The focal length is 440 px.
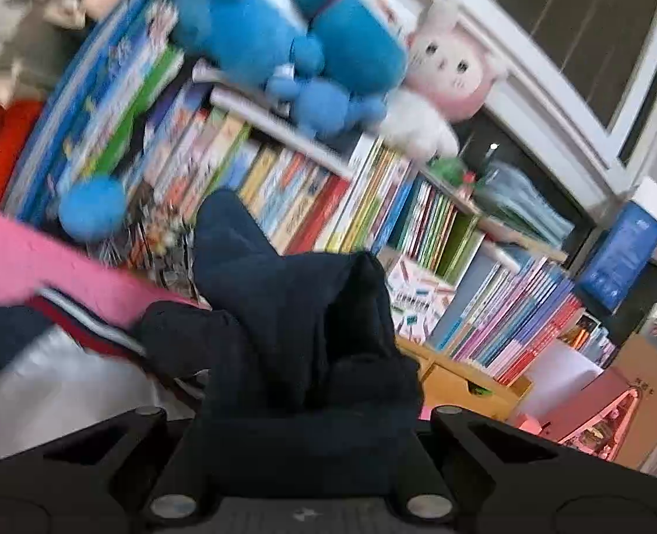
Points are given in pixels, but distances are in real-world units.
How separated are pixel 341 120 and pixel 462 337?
0.378 metres

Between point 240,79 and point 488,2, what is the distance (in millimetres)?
467

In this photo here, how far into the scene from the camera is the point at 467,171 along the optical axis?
0.696 metres

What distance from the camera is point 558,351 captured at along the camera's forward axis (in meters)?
0.711

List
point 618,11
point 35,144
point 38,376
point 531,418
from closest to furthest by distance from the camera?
point 38,376 → point 35,144 → point 531,418 → point 618,11

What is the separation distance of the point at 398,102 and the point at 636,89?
65.1 centimetres

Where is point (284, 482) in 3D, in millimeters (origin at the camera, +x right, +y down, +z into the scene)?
(-6, 32, 59)

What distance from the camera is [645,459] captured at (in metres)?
0.575

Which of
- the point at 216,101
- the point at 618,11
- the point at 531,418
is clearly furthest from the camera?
the point at 618,11

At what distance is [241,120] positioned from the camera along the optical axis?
0.477 meters

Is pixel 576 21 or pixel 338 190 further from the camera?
pixel 576 21

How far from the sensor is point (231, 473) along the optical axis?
0.062m

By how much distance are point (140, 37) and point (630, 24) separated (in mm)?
1095

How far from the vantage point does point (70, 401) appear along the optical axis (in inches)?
7.91

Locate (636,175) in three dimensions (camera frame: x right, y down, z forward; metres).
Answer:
(0.730, -0.217, 0.826)

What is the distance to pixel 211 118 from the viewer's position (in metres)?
0.466

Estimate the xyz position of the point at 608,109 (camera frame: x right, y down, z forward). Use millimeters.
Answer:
(631, -352, 785)

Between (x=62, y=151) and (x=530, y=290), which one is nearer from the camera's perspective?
(x=62, y=151)

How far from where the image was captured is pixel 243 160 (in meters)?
0.513

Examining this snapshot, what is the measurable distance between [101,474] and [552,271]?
2.525 ft

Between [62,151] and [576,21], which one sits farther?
[576,21]

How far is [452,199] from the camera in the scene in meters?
0.634

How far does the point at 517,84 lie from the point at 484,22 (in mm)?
136
